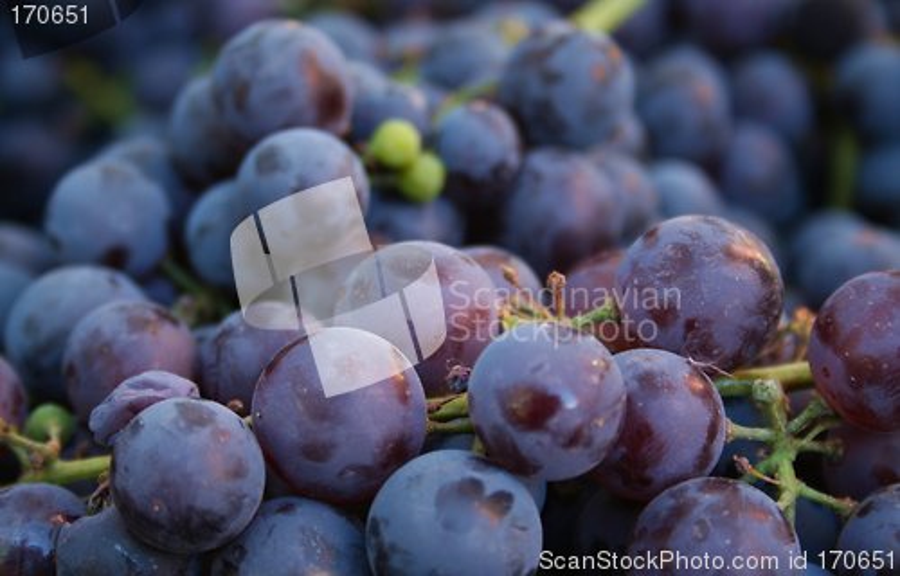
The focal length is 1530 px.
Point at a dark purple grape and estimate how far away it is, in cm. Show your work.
Pixel: (339, 422)
Endpoints: (267, 456), (414, 375)
Apparent span = sqrt((414 - 267)**2 + (456 - 375)**2) = 168 px
Real span ~ 1.7 cm
Depth = focal length * real span / apparent span = 1530 * 1.7 / 168 = 15.5 cm
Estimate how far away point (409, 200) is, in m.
0.212
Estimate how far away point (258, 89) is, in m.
0.203
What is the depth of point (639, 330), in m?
0.168
